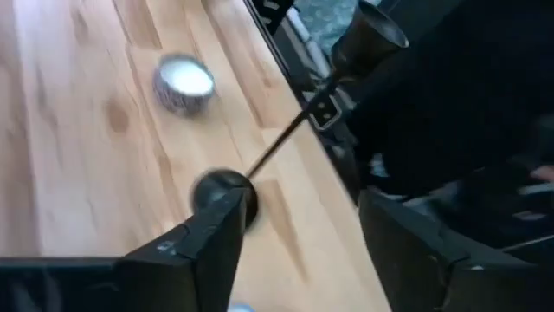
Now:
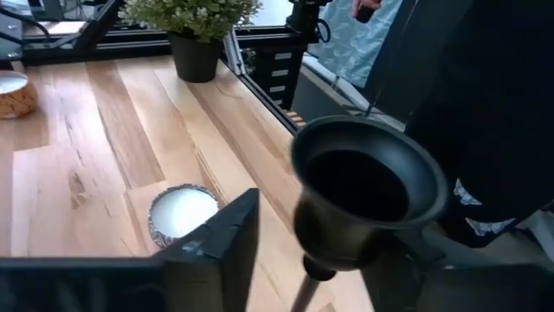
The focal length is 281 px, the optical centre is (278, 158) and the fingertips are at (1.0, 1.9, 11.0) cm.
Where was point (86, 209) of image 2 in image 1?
[91, 46]
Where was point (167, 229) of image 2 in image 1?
[171, 83]
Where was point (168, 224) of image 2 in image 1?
[171, 80]
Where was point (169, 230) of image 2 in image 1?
[172, 85]
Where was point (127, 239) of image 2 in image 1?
[128, 83]
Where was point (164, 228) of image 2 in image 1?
[170, 82]
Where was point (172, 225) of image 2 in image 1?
[175, 82]
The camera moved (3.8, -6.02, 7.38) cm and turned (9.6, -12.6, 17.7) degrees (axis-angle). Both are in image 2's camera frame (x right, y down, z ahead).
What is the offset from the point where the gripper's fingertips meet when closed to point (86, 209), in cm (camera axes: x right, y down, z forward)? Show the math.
Match in image 1: (91, 46)
Lens distortion: small
Corrected for the turn = (91, 46) rotated by (-9.6, 12.6, -17.7) degrees = (160, 150)
Shift in x = 160 − 86 = 74 px
Pixels from centre = 160 − 278 = -118 px
Depth = (focal length × move right − pixels from centre × move ahead) / shift = (281 × 3.8 − (-118) × 7.38) / 74 = (1067.8 − (-870.84)) / 74 = 1938.64 / 74 = 26.2 cm
Right of the camera ≈ -18.2 cm
Down from the camera ≈ 4.8 cm
From the fingertips = (right, down, depth) − fingertips = (-18.2, 4.8, 26.2) − (1.0, 1.9, 11.0) = (-19.2, 2.9, 15.2) cm
If I closed now, would that point be between the fingertips? no
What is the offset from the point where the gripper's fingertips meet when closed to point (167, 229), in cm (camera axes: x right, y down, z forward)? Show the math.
Match in image 1: (171, 83)
Lens distortion: small
Corrected for the turn = (171, 83) rotated by (-9.6, 12.6, -17.7) degrees = (229, 158)
Shift in y = 158 − 229 = -71 px
Pixels from centre = 158 − 158 = 0 px
Depth = (focal length × move down − pixels from centre × move ahead) / shift = (281 × (-6.02) − 0 × 7.38) / (-71) = (-1691.62 − 0) / (-71) = -1691.62 / (-71) = 23.8 cm
Right of the camera = (x − centre x) × depth / focal length = (167 − 278) × 23.8 / 281 = -9.4 cm
Down from the camera = (y − centre y) × depth / focal length = (229 − 158) × 23.8 / 281 = 6.0 cm
From the fingertips = (right, down, depth) − fingertips = (-9.4, 6.0, 23.8) − (1.0, 1.9, 11.0) = (-10.4, 4.1, 12.8) cm
If I closed now, would that point be between the fingertips? no
